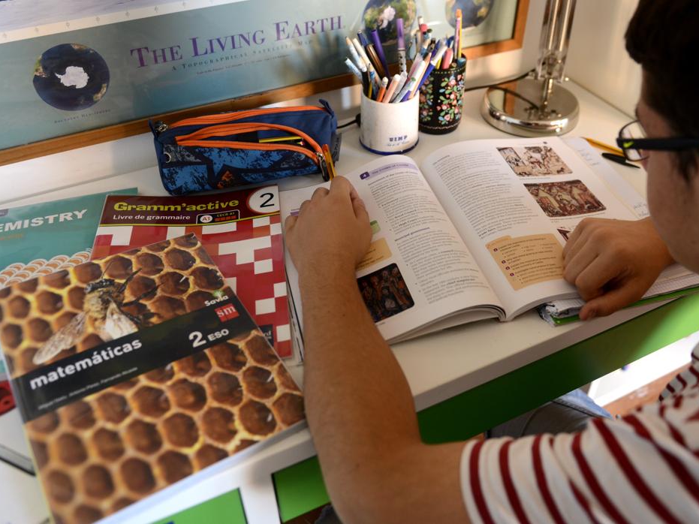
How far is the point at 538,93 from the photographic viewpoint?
119cm

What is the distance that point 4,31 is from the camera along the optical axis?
834 millimetres

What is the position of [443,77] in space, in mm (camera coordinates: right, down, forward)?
(160, -316, 1043)

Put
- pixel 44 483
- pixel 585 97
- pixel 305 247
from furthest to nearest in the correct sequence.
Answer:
1. pixel 585 97
2. pixel 305 247
3. pixel 44 483

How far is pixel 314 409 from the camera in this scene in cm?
63

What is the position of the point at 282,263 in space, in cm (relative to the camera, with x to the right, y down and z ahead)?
(-9, 0, 83)

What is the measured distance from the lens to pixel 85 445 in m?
0.59

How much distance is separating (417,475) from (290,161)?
21.5 inches

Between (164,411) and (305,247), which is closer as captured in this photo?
(164,411)

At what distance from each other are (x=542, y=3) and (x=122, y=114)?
2.73 feet

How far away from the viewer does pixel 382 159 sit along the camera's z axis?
3.23 ft

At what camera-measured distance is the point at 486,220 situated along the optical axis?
876mm

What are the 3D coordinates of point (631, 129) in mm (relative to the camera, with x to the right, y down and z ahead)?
(505, -237, 1098)

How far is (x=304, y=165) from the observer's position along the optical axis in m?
0.96

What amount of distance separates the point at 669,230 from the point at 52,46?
846mm

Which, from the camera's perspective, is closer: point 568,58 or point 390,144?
point 390,144

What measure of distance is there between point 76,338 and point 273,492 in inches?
11.2

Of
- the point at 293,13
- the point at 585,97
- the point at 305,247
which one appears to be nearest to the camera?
the point at 305,247

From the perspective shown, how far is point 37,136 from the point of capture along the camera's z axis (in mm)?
945

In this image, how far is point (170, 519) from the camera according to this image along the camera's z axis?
24.4 inches

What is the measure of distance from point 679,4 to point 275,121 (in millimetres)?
585

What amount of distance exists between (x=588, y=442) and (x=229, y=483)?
1.16 ft

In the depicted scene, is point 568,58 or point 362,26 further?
point 568,58
